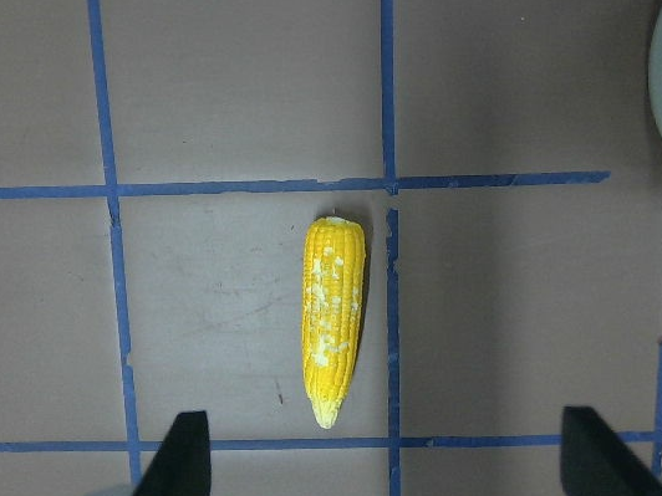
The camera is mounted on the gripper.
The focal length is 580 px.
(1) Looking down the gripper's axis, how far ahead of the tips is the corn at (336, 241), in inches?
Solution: Roughly 11.4 in ahead of the tips.
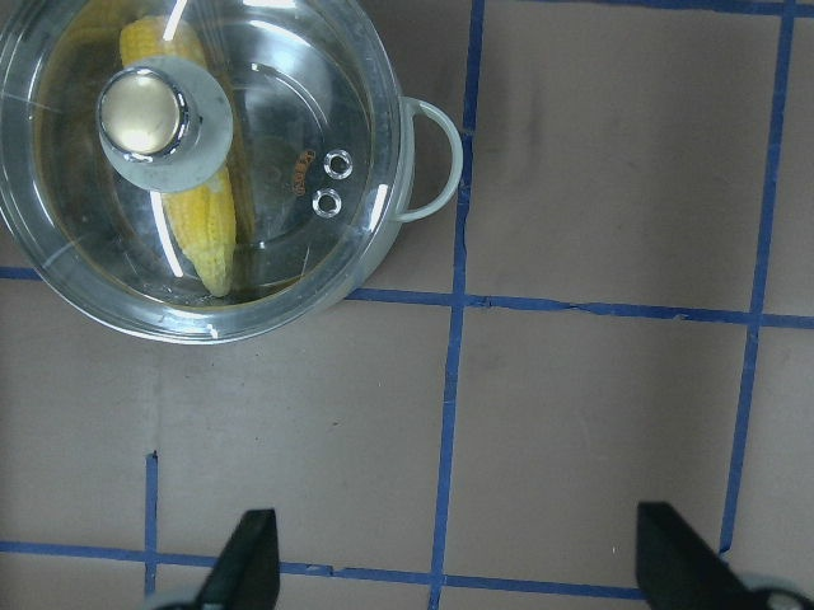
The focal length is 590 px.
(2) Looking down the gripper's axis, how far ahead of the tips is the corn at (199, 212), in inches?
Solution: Roughly 9.0 in ahead of the tips.
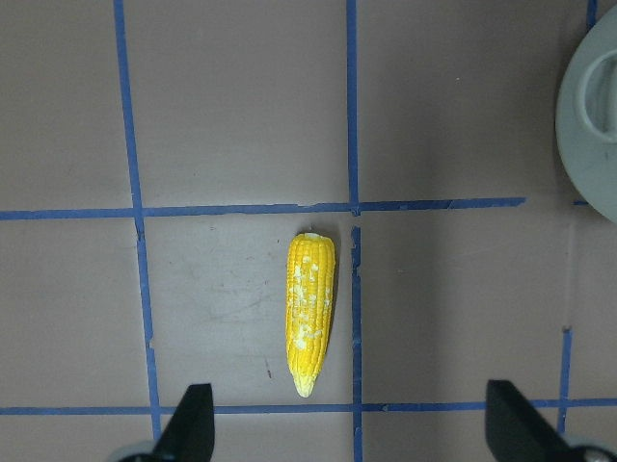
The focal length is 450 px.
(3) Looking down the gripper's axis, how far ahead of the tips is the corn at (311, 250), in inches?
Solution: Roughly 11.4 in ahead of the tips.
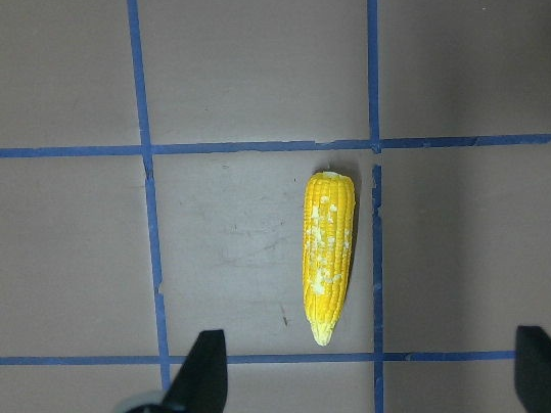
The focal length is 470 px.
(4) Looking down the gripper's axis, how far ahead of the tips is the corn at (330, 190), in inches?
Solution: Roughly 11.5 in ahead of the tips.
